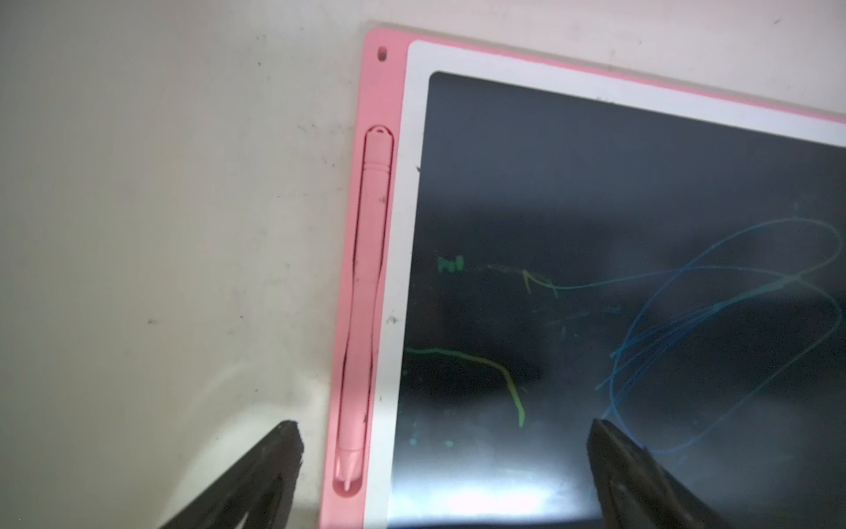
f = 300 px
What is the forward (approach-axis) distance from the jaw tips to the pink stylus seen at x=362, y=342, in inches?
Approx. 0.8 inches.
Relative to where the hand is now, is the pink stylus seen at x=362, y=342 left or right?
Left.
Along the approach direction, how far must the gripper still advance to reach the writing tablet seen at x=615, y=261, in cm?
Approx. 3.5 centimetres.
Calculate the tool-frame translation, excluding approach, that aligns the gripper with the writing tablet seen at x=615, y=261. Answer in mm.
Right: 66 millimetres, up: 40 millimetres.
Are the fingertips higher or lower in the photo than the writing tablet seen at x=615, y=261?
Lower.
